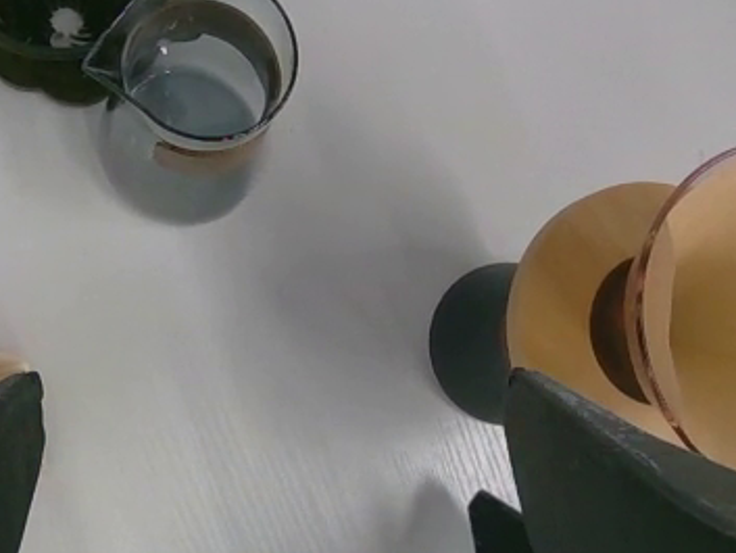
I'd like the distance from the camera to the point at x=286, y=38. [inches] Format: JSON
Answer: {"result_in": 12.8}
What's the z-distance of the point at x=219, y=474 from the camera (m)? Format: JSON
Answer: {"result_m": 0.416}
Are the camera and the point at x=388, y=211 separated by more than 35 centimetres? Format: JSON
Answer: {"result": true}
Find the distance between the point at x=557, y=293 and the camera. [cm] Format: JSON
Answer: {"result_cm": 32.9}
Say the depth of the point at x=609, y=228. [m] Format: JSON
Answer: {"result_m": 0.337}
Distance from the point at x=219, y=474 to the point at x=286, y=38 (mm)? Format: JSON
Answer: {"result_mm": 222}
